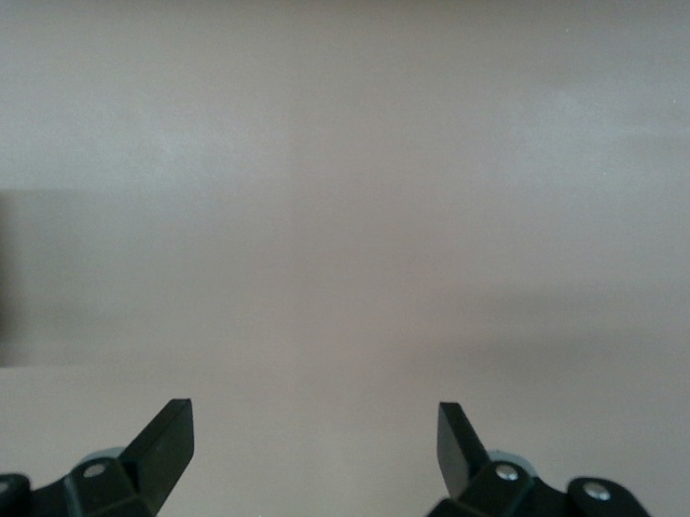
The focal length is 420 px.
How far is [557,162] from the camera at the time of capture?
554 mm

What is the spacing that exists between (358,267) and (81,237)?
0.39 meters

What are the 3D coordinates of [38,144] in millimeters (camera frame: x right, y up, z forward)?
(-417, 155, 556)

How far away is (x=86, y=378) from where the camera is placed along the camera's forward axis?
59.7 centimetres

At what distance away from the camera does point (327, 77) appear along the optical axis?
0.54 meters

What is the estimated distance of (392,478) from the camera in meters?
0.61

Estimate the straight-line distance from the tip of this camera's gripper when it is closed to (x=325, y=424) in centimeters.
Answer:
47.7

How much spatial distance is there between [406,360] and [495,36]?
448mm

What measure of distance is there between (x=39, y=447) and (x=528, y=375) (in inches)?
28.44

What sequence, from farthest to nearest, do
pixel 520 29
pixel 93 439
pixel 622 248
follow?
pixel 93 439, pixel 622 248, pixel 520 29

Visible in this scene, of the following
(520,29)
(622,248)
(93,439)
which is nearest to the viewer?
(520,29)

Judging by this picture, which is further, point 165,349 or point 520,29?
point 165,349

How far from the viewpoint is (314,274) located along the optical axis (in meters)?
0.58

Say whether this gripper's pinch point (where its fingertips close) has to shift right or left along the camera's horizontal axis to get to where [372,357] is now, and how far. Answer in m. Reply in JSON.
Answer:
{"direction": "right", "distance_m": 0.046}

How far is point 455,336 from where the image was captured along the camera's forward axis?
58.6 cm

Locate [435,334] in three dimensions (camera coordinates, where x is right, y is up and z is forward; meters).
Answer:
(0.122, -0.104, 0.586)

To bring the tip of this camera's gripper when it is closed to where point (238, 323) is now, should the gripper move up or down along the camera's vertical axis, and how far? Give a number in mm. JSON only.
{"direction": "down", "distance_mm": 30}

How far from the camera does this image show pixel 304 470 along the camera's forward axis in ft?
2.01

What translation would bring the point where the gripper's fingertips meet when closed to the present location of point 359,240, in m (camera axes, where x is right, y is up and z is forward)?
(0.027, 0.086, 0.406)

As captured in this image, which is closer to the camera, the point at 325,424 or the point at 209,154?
the point at 209,154

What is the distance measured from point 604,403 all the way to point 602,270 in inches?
7.68

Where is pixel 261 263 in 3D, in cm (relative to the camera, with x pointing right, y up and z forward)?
(-11.9, -0.4, 57.5)

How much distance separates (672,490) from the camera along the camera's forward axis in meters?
0.61

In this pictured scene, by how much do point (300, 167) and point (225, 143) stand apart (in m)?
0.10

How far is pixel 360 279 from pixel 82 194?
0.40 m

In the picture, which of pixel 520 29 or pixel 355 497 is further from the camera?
pixel 355 497

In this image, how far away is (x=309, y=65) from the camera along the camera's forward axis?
1.773 ft
